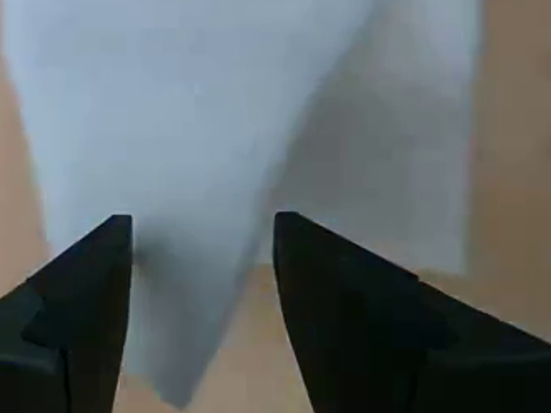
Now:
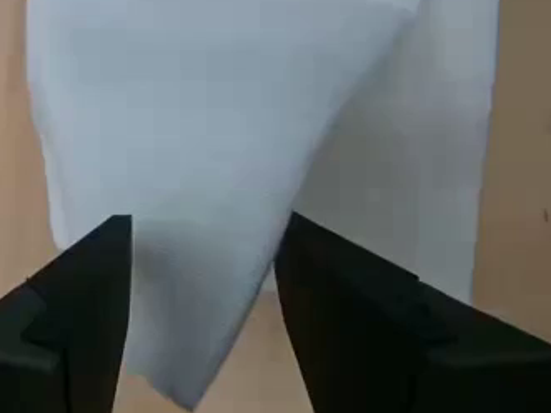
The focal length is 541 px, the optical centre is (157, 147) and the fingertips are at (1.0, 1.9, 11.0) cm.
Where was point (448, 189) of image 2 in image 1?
[435, 151]
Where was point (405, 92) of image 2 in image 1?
[389, 57]
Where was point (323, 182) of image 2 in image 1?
[309, 151]
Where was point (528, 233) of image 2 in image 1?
[529, 175]
